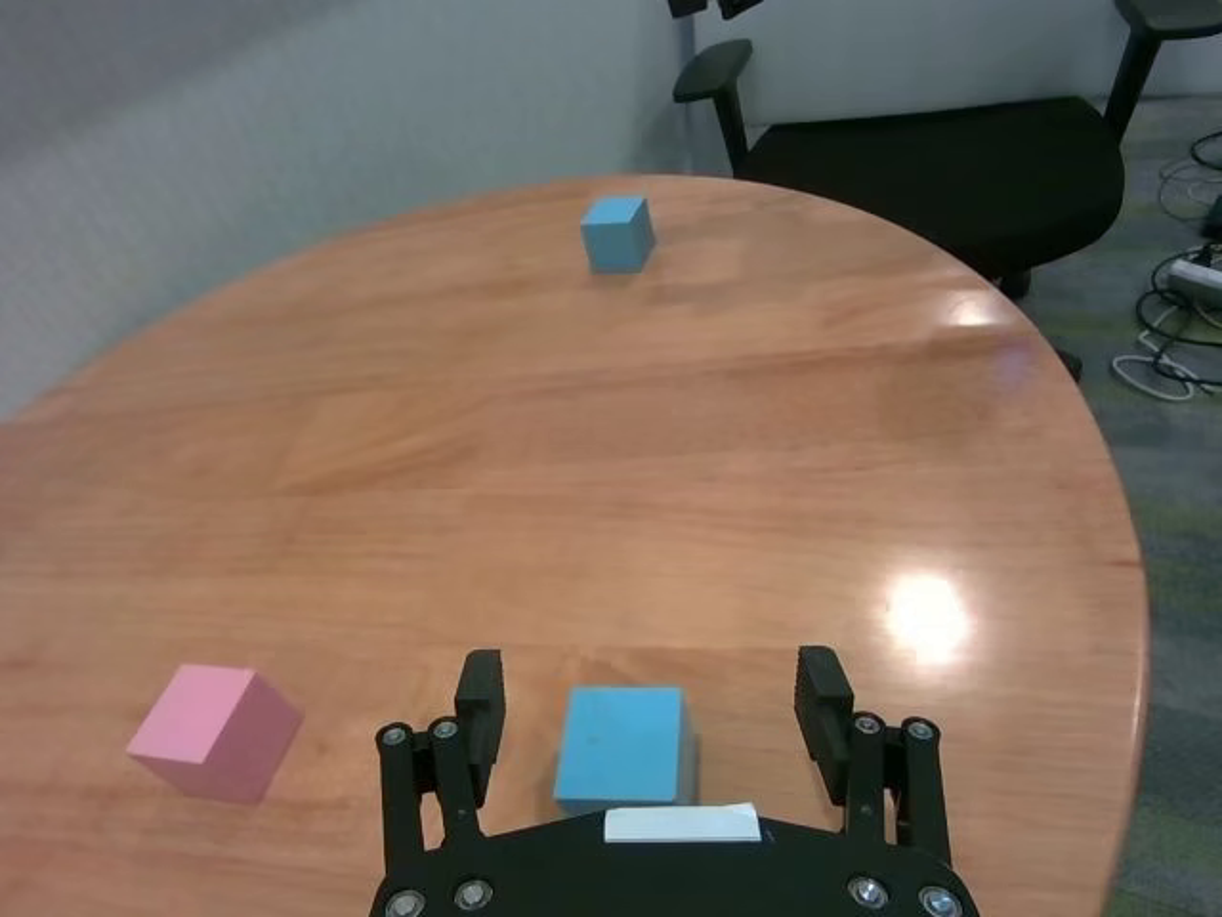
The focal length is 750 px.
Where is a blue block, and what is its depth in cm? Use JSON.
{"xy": [617, 230], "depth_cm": 40.2}
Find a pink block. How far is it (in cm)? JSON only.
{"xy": [214, 736], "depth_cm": 21.7}
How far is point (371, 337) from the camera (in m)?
0.433
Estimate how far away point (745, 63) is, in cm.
116.7
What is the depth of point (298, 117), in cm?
63.1
